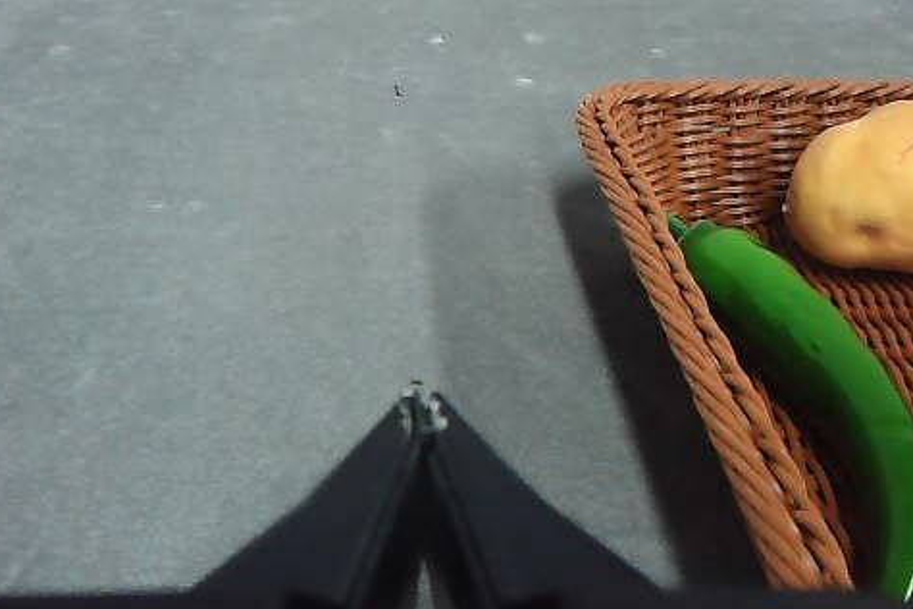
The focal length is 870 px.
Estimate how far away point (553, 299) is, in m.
0.34
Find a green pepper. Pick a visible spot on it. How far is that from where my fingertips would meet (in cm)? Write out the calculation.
Where the fingertips would meet: at (422, 422), depth ≈ 13.3 cm
Green pepper: at (782, 322), depth ≈ 27.4 cm
Forward = object depth − fingertip depth = 27.4 − 13.3 = 14.1 cm
Right of the fingertips ≈ 11.2 cm
Down from the fingertips ≈ -0.3 cm
Distance = √(forward² + right² + down²) = √(14.1² + 11.2² + (-0.3)²) = 18.0 cm
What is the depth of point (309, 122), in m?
0.47
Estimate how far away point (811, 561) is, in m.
0.18
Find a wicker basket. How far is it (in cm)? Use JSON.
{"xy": [709, 147], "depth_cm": 36.9}
